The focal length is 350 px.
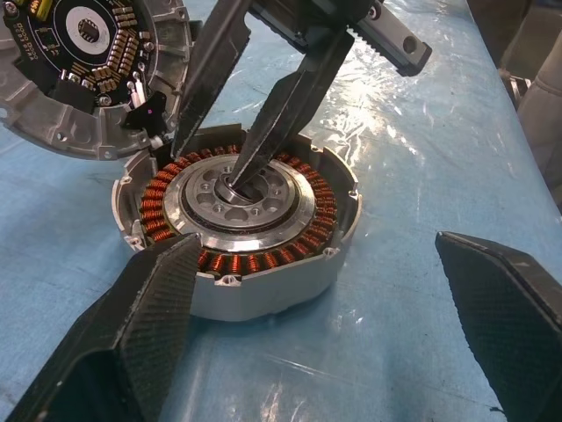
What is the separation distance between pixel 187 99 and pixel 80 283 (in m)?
0.078

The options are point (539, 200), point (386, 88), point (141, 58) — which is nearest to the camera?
point (141, 58)

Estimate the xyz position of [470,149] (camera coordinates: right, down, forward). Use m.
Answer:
(0.129, -0.043, 0.234)

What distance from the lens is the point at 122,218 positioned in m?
0.118

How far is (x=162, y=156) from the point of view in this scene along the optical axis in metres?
0.143

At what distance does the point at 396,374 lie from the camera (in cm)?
12.0

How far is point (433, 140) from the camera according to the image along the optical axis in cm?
23.7

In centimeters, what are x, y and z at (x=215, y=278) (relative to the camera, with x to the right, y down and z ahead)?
(-1.9, 1.9, 10.2)

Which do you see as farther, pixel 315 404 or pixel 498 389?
pixel 315 404

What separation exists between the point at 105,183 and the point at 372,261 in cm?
13.1

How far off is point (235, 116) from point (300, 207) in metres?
0.123

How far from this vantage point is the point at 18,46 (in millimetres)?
96

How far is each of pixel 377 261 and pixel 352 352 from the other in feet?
0.149

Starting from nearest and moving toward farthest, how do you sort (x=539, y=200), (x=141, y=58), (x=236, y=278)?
(x=236, y=278) → (x=141, y=58) → (x=539, y=200)

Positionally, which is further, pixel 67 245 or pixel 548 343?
pixel 67 245

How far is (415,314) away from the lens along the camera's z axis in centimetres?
13.9

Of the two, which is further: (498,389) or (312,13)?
(312,13)

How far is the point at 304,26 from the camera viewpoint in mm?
121

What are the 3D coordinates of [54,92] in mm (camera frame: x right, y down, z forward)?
(-70, -37, 106)

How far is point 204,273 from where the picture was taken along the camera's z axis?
0.102m

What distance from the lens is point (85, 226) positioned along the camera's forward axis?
0.146 metres

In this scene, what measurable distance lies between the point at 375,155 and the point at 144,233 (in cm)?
14.9
